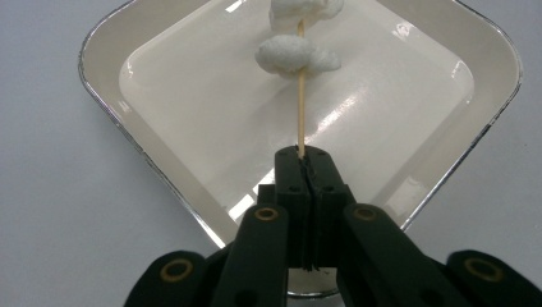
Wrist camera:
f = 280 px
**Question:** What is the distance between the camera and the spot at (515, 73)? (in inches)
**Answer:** 4.6

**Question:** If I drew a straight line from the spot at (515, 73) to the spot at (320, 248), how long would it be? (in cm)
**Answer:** 11.4

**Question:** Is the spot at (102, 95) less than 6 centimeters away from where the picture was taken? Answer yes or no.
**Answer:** no

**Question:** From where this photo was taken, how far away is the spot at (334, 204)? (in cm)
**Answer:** 7.8

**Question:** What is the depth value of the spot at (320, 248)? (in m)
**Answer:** 0.081

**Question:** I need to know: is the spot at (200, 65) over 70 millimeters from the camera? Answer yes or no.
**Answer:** yes

